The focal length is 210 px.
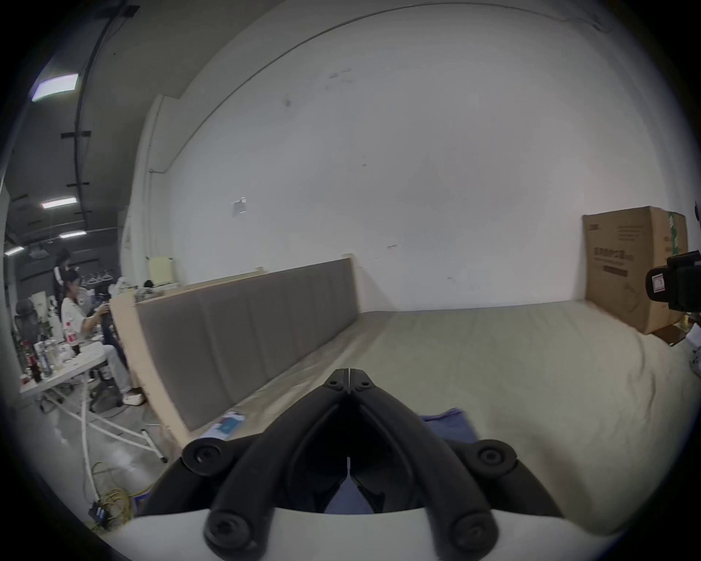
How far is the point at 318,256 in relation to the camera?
1.45 meters

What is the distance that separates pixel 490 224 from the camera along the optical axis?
95.7 centimetres

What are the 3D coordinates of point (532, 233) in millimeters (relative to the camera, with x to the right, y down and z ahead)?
(1015, -269, 853)

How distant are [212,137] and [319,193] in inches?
76.14

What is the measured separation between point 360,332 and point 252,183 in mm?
1592

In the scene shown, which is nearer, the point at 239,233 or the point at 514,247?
the point at 514,247

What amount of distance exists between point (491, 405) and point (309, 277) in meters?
0.79

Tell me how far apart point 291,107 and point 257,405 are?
6.675ft

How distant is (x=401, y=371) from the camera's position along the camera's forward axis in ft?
1.94

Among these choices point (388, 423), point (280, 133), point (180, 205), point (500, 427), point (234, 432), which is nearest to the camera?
point (388, 423)

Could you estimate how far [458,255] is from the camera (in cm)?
106.8

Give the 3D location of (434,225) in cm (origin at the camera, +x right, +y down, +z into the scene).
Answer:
(47.5, -32.1, 109.7)

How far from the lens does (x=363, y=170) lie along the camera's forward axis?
3.939ft

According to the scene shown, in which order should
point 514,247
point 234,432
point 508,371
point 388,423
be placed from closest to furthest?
point 388,423 < point 234,432 < point 508,371 < point 514,247

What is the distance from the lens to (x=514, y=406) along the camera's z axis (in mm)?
320

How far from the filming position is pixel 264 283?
0.65 m

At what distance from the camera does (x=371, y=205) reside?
1.23 meters

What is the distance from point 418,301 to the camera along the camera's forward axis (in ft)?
3.98

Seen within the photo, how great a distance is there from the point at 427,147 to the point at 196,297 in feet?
4.33

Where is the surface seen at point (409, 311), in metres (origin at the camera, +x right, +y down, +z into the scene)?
(0.362, 0.185, 1.246)

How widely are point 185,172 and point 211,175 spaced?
0.91 metres

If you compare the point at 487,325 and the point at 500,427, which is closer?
the point at 500,427

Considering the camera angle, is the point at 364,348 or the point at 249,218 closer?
the point at 364,348
